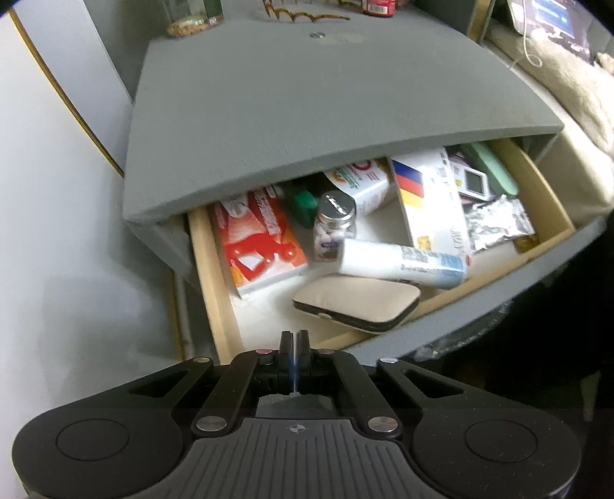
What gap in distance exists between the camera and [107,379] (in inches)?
10.81

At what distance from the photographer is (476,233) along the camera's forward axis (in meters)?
0.293

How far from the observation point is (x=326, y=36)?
27.3cm

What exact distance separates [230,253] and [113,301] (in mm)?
197

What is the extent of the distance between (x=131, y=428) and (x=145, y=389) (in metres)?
0.025

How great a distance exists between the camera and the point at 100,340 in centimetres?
28.7

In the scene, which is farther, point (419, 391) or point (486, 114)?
point (486, 114)

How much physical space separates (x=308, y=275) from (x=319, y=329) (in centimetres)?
5.5

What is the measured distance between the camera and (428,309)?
22.7cm

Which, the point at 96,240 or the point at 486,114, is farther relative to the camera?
the point at 96,240

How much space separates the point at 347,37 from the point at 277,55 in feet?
0.326

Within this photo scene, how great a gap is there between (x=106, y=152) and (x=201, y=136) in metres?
0.291

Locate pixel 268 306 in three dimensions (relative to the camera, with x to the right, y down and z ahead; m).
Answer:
(-0.027, 0.027, 0.289)

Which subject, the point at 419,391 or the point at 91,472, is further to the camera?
the point at 419,391

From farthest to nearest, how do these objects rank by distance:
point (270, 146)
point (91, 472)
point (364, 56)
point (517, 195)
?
point (517, 195) → point (364, 56) → point (270, 146) → point (91, 472)

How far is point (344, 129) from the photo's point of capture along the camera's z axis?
209 millimetres

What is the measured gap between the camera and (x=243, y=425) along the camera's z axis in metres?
0.061

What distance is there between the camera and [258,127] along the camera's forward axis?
0.218 metres

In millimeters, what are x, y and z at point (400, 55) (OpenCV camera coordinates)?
(123, -261, 248)

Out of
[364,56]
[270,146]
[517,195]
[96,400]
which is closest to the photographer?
[96,400]

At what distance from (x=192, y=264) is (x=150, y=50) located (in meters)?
0.397

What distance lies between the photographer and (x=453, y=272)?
245 mm

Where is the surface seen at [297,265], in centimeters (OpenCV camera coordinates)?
(0.2, -1.4, 28.3)
